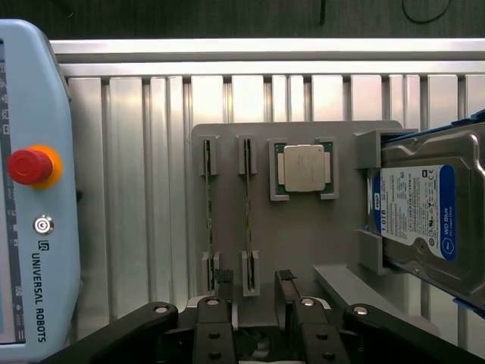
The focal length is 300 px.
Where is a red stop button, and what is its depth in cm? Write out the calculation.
Pixel: (29, 166)
Edges: (30, 149), (30, 184)
Span in pixels = 184 − 149 = 35 px
Real span ≈ 2.7 cm
Distance = focal length × real span ÷ span in pixels = 300 × 2.7 ÷ 35 = 23.1 cm
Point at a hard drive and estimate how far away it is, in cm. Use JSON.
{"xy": [428, 185], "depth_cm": 19.8}
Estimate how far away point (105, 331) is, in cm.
8.7
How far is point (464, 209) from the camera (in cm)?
16.8
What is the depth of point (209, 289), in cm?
27.0
